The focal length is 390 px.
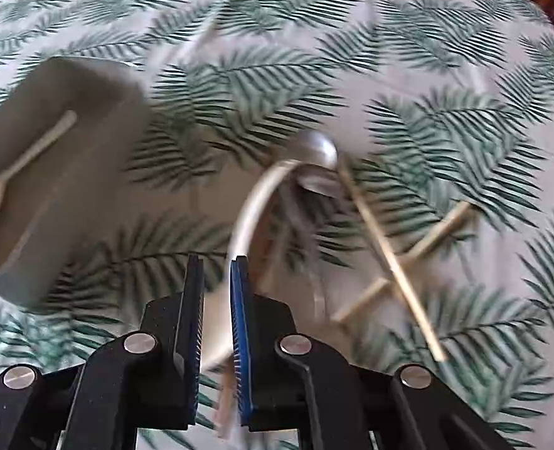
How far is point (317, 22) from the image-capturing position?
400mm

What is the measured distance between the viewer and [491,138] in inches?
12.34

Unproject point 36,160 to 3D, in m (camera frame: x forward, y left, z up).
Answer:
(0.294, 0.214, 0.054)

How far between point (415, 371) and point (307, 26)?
1.333 feet

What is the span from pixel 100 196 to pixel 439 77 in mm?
342

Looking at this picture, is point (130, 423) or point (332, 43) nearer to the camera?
point (130, 423)

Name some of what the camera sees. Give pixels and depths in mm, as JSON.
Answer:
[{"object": "metal spoon", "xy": [317, 158], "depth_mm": 286}]

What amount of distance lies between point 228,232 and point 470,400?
0.667ft

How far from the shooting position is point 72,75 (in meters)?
0.307

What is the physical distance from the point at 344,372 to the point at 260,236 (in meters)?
0.191

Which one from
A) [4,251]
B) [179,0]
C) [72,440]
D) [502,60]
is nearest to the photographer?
[72,440]

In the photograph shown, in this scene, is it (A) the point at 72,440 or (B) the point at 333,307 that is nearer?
(A) the point at 72,440

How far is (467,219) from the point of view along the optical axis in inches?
10.78

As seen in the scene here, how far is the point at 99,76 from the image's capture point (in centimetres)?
30.2

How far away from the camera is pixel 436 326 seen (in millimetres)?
234

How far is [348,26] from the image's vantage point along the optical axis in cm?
39.9

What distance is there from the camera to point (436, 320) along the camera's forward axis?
0.777ft

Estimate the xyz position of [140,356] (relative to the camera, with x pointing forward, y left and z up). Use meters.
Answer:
(0.076, 0.028, -0.029)
